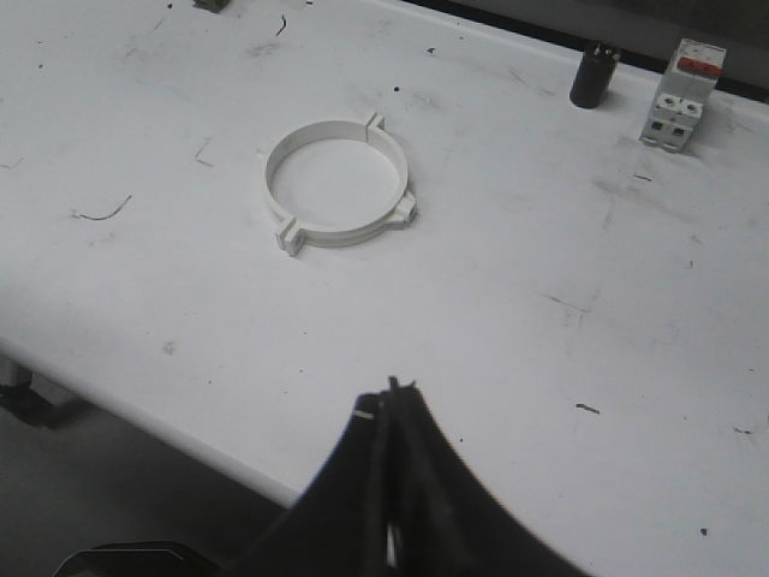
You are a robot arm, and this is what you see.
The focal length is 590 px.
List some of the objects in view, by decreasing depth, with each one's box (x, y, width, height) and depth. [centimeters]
- black cylinder: [570, 41, 51, 67]; 50.4 cm
- white circuit breaker: [640, 38, 86, 115]; 46.3 cm
- white plastic ring: [264, 113, 152, 143]; 45.0 cm

